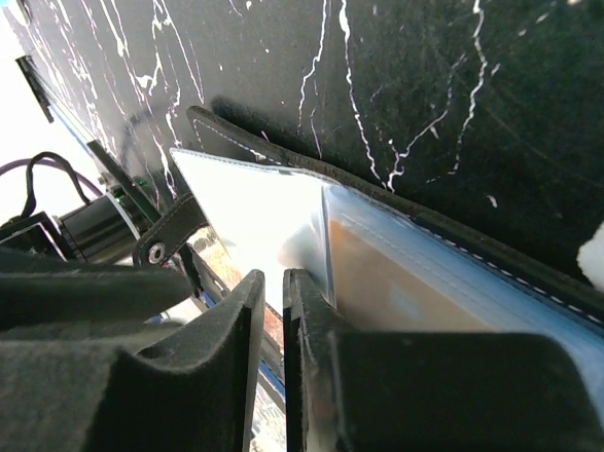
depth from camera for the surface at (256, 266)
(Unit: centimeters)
It's about 17.5 centimeters away.
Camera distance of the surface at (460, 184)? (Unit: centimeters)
About 7.7 centimeters from the camera.
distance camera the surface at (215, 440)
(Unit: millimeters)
Somewhere near 64 millimeters.
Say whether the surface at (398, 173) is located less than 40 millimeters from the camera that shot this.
No.
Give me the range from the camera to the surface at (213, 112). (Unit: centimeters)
14.7 centimeters, roughly.
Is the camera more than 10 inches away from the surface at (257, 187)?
No.
